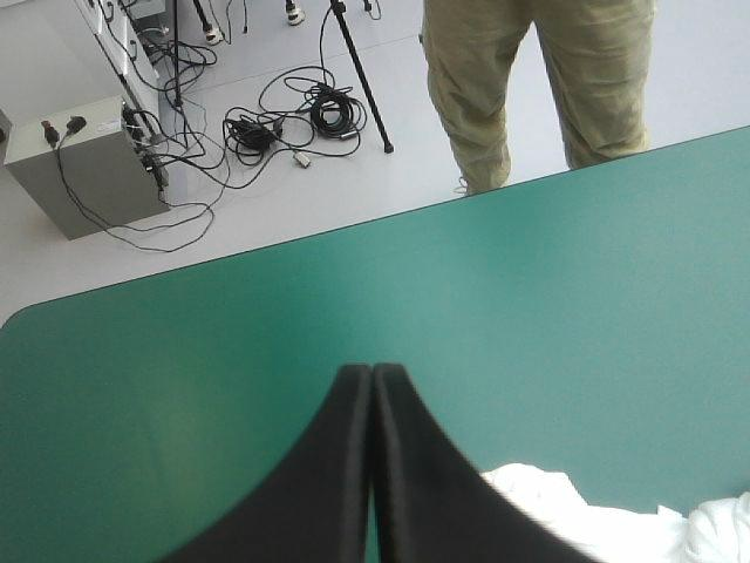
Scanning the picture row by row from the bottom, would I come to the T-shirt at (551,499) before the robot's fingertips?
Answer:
Yes.
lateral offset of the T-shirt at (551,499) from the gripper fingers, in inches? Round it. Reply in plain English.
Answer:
To line the gripper up with the T-shirt at (551,499), it needs to move 5 in to the right.
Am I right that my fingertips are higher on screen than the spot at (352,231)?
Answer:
No.
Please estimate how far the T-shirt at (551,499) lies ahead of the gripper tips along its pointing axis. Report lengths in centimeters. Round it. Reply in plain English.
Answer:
In the pointing direction, the distance still to close between the jaws and the T-shirt at (551,499) is 23 cm.
